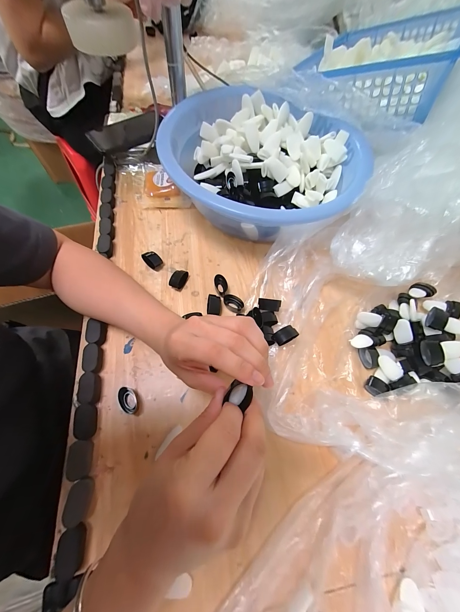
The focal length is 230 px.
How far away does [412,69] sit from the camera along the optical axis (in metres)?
0.364

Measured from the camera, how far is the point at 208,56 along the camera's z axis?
0.789 m

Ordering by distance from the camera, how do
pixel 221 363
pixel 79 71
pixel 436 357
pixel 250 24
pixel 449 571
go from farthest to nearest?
pixel 250 24
pixel 79 71
pixel 436 357
pixel 449 571
pixel 221 363

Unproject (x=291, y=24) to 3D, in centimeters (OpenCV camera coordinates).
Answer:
(18.6, -85.8, 69.9)

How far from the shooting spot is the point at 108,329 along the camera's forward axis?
0.330 meters

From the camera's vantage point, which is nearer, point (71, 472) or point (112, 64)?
point (71, 472)

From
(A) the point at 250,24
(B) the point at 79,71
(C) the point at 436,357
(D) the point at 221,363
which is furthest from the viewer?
(A) the point at 250,24

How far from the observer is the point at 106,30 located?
334mm

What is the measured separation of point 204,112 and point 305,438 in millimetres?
562

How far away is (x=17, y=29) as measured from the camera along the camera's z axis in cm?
48.9

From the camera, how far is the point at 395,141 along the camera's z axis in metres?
0.412

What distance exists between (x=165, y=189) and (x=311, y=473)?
47.7 cm

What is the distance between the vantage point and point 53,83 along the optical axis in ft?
2.040

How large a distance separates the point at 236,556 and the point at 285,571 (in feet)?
0.159

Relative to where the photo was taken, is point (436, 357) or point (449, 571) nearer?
point (449, 571)

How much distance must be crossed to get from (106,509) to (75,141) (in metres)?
0.978

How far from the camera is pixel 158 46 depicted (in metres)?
0.792

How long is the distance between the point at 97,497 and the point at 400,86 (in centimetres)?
73.3

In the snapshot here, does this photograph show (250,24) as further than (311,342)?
Yes

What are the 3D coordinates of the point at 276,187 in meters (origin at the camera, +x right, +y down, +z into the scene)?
(0.088, -0.226, 0.435)

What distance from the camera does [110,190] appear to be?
43.5cm

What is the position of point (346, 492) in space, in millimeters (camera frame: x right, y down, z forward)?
(122, 196, 241)

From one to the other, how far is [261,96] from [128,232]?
0.358m
